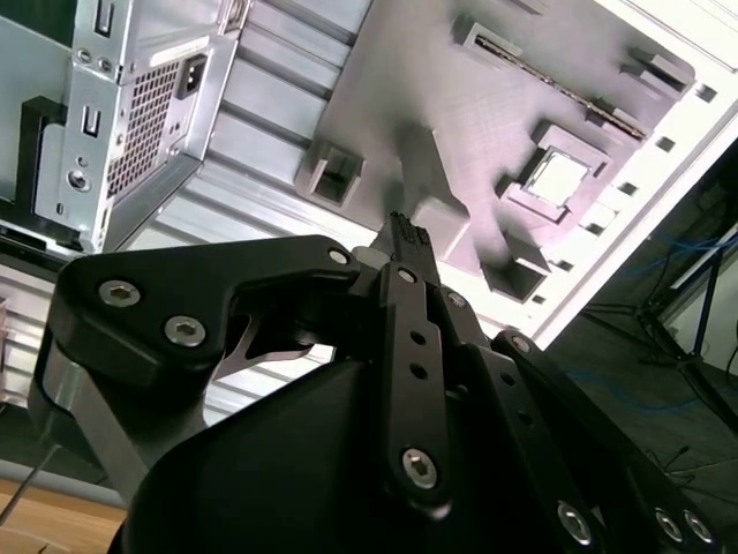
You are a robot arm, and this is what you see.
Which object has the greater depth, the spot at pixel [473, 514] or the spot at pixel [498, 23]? The spot at pixel [498, 23]
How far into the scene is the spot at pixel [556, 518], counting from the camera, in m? 0.064 meters
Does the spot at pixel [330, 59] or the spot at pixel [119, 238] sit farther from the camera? The spot at pixel [330, 59]
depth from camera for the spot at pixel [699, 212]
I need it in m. 1.279 meters
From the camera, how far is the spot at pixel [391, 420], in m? 0.070 meters
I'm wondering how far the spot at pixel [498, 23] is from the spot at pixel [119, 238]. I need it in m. 0.265 meters
